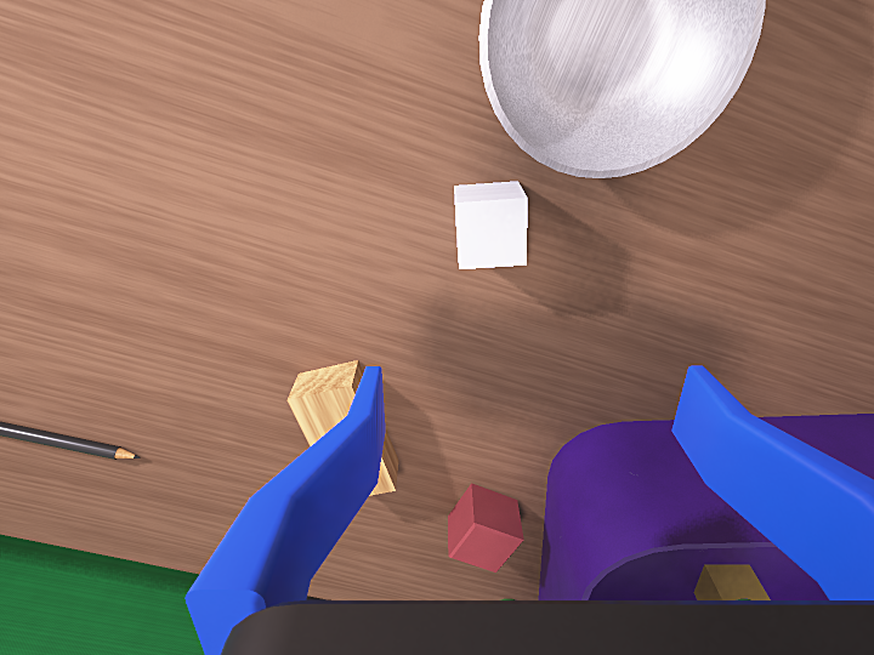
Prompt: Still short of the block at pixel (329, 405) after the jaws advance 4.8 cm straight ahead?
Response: yes

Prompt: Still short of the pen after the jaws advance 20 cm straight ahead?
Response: no

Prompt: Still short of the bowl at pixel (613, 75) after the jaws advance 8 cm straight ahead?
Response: yes

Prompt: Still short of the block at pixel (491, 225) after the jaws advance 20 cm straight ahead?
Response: no

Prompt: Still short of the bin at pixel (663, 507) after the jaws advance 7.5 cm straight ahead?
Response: no

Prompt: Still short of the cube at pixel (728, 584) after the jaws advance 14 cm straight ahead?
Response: no

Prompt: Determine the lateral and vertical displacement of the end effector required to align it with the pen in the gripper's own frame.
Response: left: 25.3 cm, then down: 11.8 cm

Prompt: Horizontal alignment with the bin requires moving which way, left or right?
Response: right

